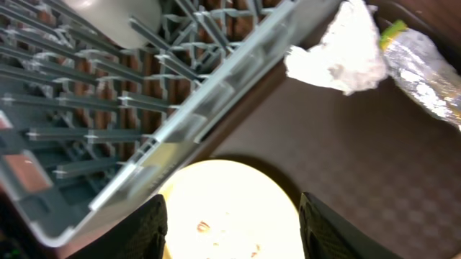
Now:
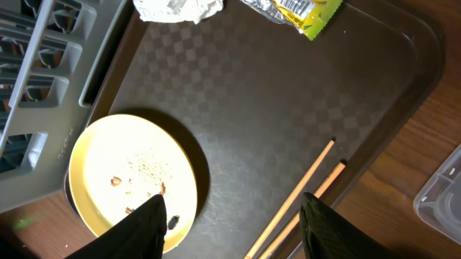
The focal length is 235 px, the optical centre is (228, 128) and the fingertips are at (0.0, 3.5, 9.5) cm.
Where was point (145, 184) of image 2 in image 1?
[239, 240]
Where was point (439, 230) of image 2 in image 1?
out of view
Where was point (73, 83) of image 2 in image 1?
[205, 121]
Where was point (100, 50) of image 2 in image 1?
[239, 95]
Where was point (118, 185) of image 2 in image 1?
[204, 233]
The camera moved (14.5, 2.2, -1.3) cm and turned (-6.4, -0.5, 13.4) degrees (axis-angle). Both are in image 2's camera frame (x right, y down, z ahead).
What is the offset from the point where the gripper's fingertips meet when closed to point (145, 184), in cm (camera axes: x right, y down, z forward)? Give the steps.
Match in image 1: (239, 240)
Lens distortion: small
Without the rotation = (239, 240) rotated by (6.4, 0.5, -13.4) degrees = (262, 204)
Shift in x = 262 - 145 = 117 px
Pixels from centre = 262 - 228 = 34 px
Depth = (focal length * move right - pixels from centre * move ahead) / shift = (235 * 14.5 - 34 * (-1.3)) / 117 = (3407.5 - (-44.2)) / 117 = 3451.7 / 117 = 29.5 cm
Right of the camera = (x - centre x) * depth / focal length = (145 - 228) * 29.5 / 235 = -10.4 cm
Down from the camera = (y - centre y) * depth / focal length = (184 - 128) * 29.5 / 235 = 7.0 cm
Offset = (right, down, depth) - fingertips = (-10.4, 7.0, 29.5) - (0.0, 3.5, 9.5) = (-10.4, 3.5, 20.0) cm
Would closing now pinch that exact spot? no
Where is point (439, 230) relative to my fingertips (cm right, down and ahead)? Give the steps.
Match in image 1: out of view, so can't triangulate
Depth ~ 22.7 cm
Right of the camera ~ 20.7 cm
Down from the camera ~ 10.0 cm
Offset = (right, down, depth) - fingertips = (20.7, 10.0, 22.7) - (0.0, 3.5, 9.5) = (20.7, 6.5, 13.2) cm
Would closing now pinch that exact spot? no
